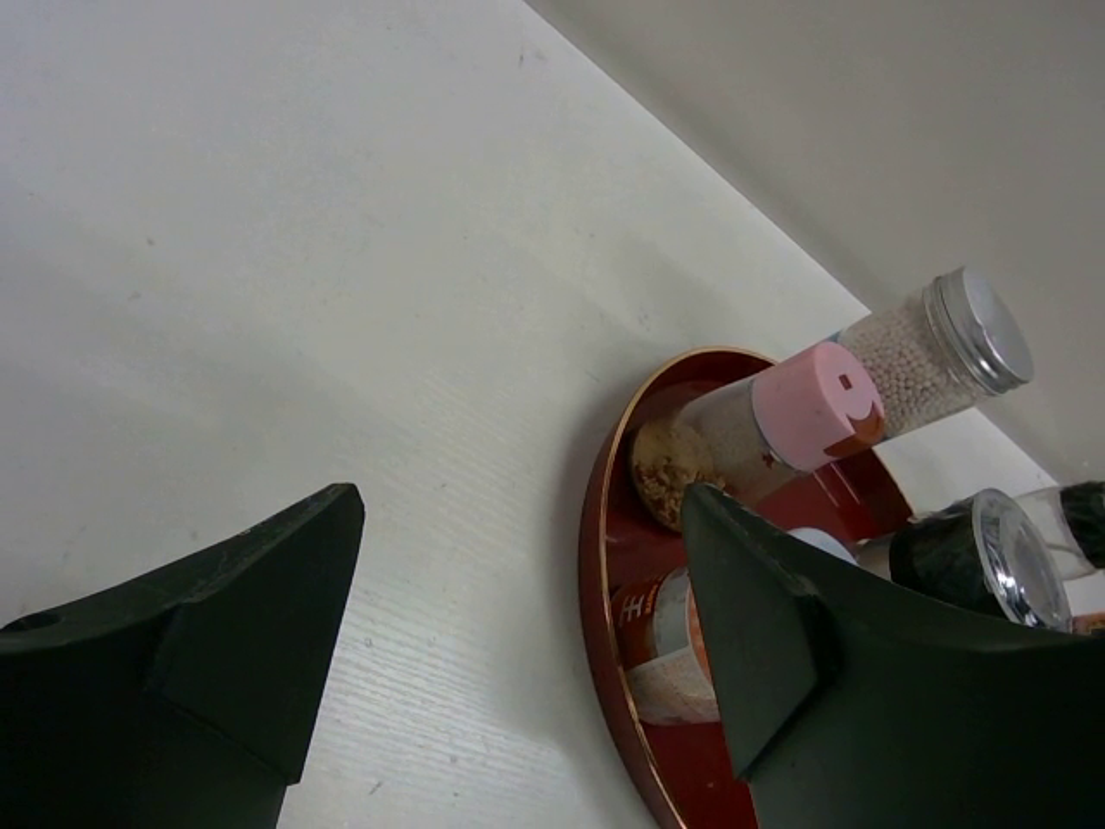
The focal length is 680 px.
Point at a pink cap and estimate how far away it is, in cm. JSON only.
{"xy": [819, 413], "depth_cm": 26.4}
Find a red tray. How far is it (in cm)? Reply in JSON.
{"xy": [677, 764], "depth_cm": 28.6}
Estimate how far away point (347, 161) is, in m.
0.316
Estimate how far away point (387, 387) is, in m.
0.280
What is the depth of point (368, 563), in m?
0.246
